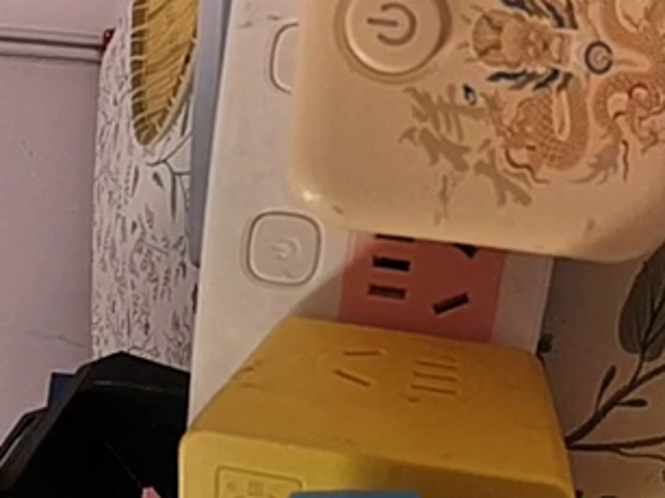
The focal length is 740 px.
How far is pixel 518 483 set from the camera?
0.10 metres

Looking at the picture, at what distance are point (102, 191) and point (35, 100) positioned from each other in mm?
198

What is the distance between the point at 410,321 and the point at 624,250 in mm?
70

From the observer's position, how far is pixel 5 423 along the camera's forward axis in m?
0.77

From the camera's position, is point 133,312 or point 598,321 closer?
point 598,321

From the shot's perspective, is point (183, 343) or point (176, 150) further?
point (176, 150)

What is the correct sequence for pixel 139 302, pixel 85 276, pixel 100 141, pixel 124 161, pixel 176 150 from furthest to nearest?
pixel 85 276, pixel 100 141, pixel 124 161, pixel 139 302, pixel 176 150

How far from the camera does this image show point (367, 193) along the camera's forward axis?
99mm

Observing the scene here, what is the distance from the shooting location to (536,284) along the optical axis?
15.8 centimetres

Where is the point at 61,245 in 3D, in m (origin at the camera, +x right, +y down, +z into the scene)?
(-0.320, -0.009, 0.836)

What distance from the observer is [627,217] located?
9.4 cm

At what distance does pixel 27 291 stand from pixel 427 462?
0.80 metres

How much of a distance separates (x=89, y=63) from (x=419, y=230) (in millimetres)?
877

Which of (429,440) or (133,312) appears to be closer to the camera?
(429,440)

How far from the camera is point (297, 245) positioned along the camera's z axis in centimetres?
15.8

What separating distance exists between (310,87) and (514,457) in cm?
6.1

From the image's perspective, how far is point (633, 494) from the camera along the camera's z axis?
14.8 cm

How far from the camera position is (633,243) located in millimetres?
96

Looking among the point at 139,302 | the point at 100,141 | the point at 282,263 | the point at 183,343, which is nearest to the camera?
the point at 282,263

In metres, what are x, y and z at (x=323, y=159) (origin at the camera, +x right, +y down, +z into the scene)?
(-0.001, -0.012, 0.098)

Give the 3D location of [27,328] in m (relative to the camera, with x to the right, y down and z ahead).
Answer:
(-0.353, 0.085, 0.802)

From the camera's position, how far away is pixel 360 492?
0.308ft
